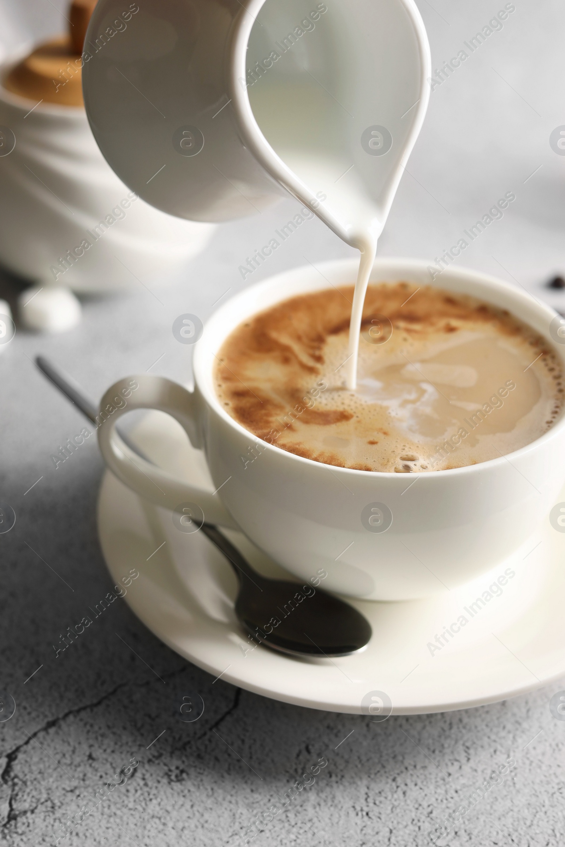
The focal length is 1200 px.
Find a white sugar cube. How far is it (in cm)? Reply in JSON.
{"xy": [48, 309], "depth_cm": 41.0}
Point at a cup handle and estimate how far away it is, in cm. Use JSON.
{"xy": [142, 468], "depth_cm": 29.5}
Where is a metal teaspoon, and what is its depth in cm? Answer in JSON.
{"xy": [259, 592], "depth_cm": 28.4}
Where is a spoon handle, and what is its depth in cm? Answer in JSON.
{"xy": [91, 417], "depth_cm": 31.2}
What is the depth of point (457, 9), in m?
0.49
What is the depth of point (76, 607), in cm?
29.8
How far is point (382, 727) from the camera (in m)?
0.27
